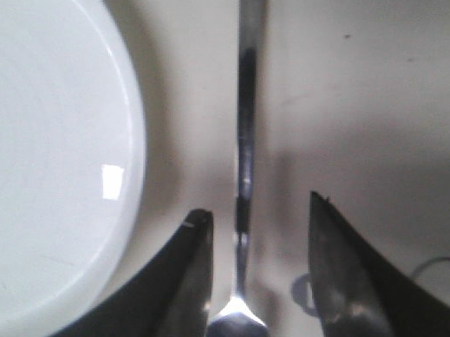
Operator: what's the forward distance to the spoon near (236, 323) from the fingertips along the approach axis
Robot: 0.9 inches
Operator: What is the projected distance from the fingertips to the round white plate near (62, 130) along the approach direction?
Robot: 2.4 inches
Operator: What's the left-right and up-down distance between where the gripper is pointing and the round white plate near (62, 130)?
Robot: 3.2 inches to the left / 0.3 inches up
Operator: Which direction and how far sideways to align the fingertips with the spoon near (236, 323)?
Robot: 0.4 inches to the left
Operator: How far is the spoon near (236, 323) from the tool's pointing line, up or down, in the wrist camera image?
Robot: 2.0 inches down
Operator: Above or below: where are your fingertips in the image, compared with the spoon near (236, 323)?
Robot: above
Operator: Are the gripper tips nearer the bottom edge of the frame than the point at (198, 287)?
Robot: no
